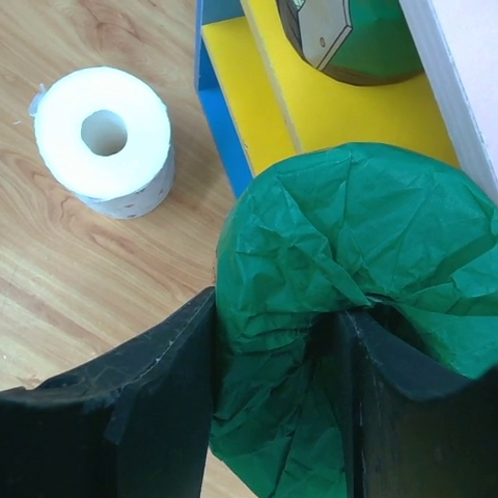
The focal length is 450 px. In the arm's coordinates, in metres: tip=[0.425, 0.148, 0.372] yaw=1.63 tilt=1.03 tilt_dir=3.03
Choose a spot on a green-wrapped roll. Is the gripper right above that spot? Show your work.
Green-wrapped roll: pixel (379, 228)
Going straight down, the gripper lands at: (277, 300)
Offset right in the picture ≈ 0.018 m
Offset up in the picture ≈ 0.018 m
Picture right, in the arm's axes = (cos(yaw), sin(yaw)) = (cos(1.63), sin(1.63)) = (-0.059, 0.998)
Picture up, in the arm's axes = (-sin(yaw), cos(yaw)) = (-0.998, -0.059)
Move = offset right × picture right + offset up × picture up = 0.018 × (-0.059, 0.998) + 0.018 × (-0.998, -0.059) = (-0.019, 0.017) m
New position = tip + move = (0.425, 0.148) + (-0.019, 0.017) = (0.406, 0.165) m
Length of the move = √((-0.019)² + 0.017²) = 0.025 m
Lined up (within 0.02 m)? 0.025 ≥ 0.02, so no
